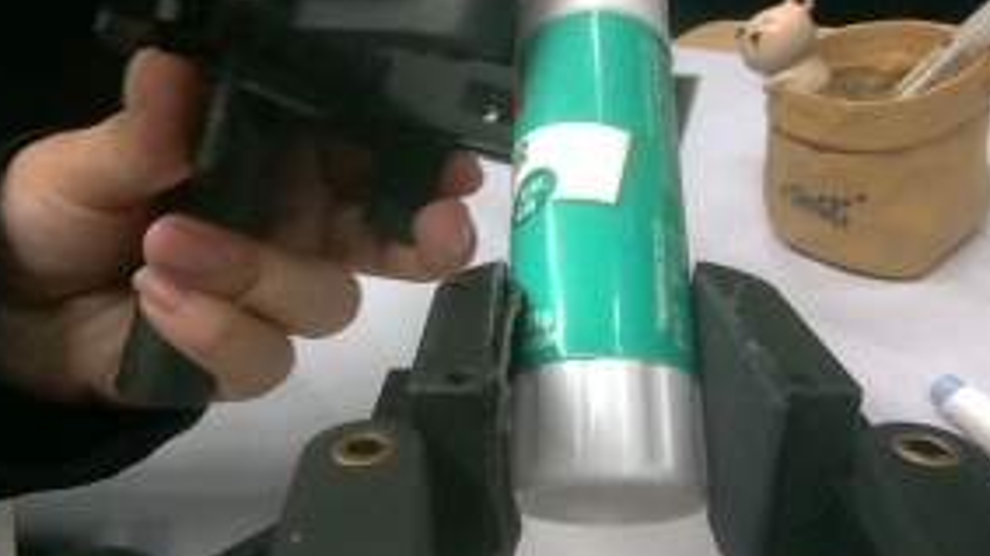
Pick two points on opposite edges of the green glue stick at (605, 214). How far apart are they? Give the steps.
Actual size ≈ 2.0 cm
Endpoints: (512, 220), (680, 211)
Apparent size = sqrt((680 - 512)^2 + (220 - 211)^2) = 168 px
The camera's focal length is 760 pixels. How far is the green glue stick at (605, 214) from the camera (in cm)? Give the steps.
Distance from the camera = focal length * actual size / apparent size = 760 * 2.0 / 168 = 9.0 cm
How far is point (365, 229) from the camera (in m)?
0.204
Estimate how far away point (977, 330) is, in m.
0.260
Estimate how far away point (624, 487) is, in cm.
7.4
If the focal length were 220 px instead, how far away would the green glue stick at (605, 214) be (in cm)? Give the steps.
Distance from the camera = focal length * actual size / apparent size = 220 * 2.0 / 168 = 2.6 cm
